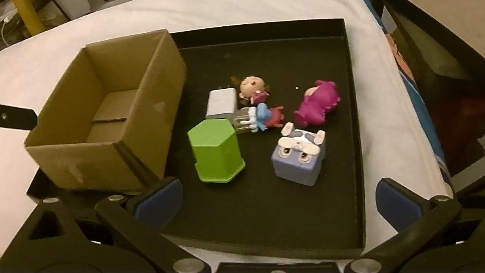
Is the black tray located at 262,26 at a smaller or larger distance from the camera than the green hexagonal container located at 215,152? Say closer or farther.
farther
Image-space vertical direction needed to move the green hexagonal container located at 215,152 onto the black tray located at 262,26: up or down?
up
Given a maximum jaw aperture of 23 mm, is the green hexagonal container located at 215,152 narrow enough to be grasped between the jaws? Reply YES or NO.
NO
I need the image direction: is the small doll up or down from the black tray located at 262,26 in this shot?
down
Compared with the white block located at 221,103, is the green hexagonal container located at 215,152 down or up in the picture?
down
